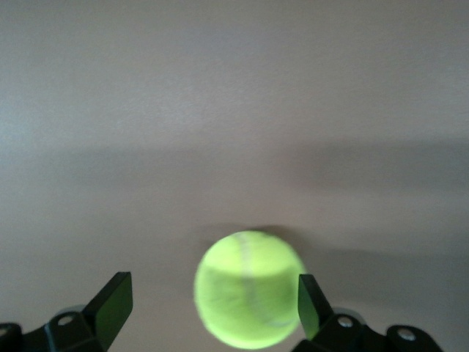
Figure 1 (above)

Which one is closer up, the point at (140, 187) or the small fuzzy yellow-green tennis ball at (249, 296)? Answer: small fuzzy yellow-green tennis ball at (249, 296)
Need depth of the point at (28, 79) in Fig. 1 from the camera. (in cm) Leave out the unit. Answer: 22.0
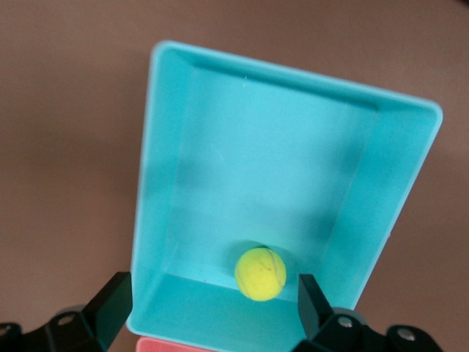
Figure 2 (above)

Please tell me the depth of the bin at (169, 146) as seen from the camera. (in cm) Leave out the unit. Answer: 31.3
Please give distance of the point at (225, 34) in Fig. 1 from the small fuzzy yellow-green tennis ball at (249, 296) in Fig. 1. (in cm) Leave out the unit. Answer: 16.1
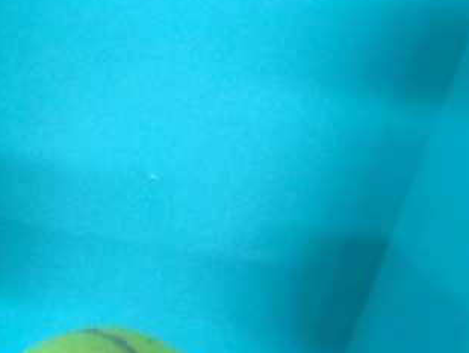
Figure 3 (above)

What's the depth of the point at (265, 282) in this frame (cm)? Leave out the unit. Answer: 28.0
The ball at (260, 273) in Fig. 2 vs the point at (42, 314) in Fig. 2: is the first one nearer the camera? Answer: yes
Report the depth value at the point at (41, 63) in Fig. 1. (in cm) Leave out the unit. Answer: 21.5
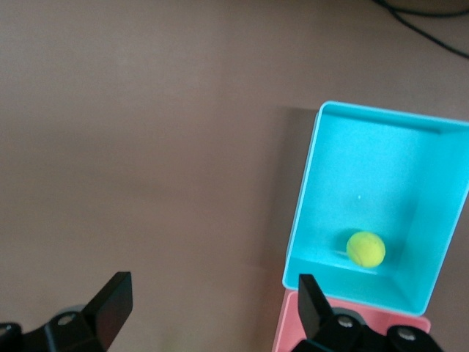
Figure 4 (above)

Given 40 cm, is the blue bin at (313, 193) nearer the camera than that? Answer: no
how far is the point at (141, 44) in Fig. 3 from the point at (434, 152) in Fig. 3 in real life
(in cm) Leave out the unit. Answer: 12.6
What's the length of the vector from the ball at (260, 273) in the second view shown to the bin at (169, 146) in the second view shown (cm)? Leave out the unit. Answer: 18.0
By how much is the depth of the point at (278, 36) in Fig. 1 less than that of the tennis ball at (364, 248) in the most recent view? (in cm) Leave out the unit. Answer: 33.4
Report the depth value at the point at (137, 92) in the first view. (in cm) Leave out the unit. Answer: 20.0
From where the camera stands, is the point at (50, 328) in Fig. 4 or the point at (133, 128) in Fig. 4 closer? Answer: point at (50, 328) in Fig. 4
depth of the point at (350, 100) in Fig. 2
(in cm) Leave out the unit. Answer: 30.5
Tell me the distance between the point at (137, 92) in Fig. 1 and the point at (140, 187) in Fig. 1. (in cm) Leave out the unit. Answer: 6.9
